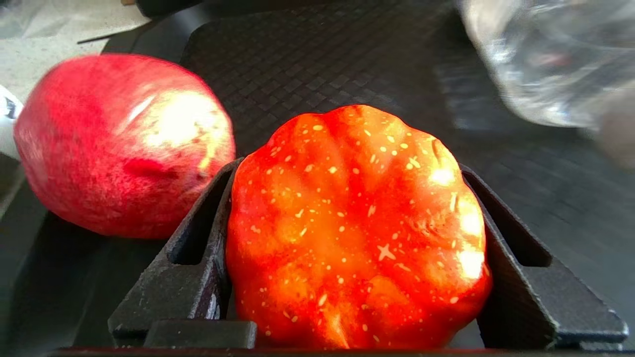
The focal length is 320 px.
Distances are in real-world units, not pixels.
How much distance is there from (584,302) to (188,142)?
137 mm

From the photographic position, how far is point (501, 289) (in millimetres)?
79

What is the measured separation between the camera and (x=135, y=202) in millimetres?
131

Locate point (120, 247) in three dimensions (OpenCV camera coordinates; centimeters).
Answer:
(-11.1, 3.8, 17.8)

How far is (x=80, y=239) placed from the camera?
0.170m

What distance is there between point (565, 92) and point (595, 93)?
11 millimetres

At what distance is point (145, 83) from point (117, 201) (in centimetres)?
4.9

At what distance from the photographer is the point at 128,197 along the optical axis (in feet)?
0.422

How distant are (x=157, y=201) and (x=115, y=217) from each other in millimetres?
19

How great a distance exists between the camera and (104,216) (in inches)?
5.21

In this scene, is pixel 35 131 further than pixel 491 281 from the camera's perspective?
Yes

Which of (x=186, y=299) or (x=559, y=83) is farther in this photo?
(x=559, y=83)

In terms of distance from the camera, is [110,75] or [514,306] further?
[110,75]

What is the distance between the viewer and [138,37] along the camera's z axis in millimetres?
222

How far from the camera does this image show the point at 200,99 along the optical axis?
0.142 meters

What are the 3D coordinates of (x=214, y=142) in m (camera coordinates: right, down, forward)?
(-0.047, -0.016, 0.144)

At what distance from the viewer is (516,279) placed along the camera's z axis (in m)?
0.074
